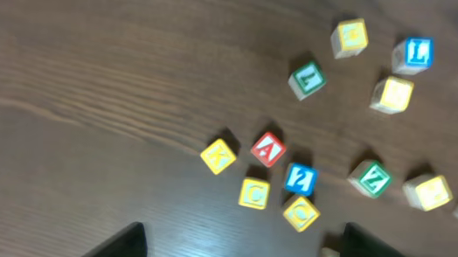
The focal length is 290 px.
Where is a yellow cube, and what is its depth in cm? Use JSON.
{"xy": [218, 156], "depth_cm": 32.2}
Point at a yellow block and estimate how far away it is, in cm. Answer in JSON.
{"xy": [254, 191], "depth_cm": 32.0}
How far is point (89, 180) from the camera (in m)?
0.356
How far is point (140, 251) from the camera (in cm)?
9.1
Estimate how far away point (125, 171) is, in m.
0.355
